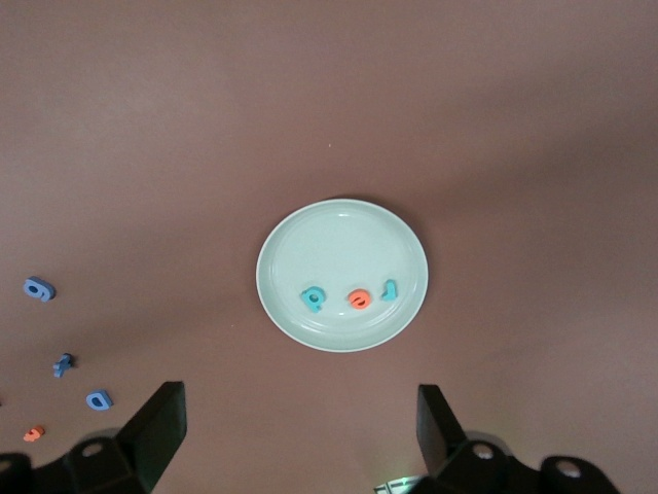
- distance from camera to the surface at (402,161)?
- approx. 42.8 centimetres
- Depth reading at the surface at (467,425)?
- approx. 57.9 centimetres
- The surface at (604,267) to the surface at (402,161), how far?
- approx. 27.7 centimetres
